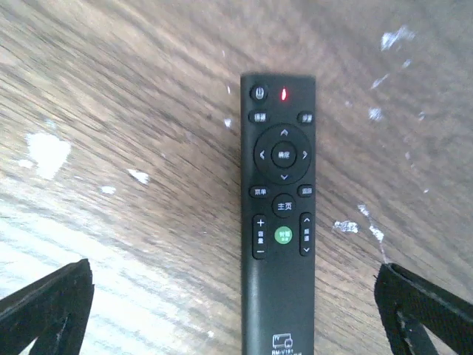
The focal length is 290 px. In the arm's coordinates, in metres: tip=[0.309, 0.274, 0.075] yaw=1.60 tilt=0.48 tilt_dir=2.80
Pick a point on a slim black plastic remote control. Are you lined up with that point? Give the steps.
Slim black plastic remote control: pixel (278, 103)
Spot straight below the gripper: (218, 243)
Gap right in the image ≈ 0.027 m
Gap up in the image ≈ 0.071 m
Image right, in the arm's axes = (cos(yaw), sin(yaw)) = (cos(1.60), sin(1.60)) = (-0.029, 1.000)
Image up, in the arm's axes = (-sin(yaw), cos(yaw)) = (-1.000, -0.029)
Move = gap right * image right + gap up * image up = 0.027 * (-0.029, 1.000) + 0.071 * (-1.000, -0.029) = (-0.072, 0.025) m
New position = tip + move = (0.309, 0.274) + (-0.072, 0.025) = (0.237, 0.299) m
Length of the move = sqrt((-0.072)^2 + 0.025^2) = 0.076 m
Lined up (within 0.02 m)? 0.076 >= 0.02, so no
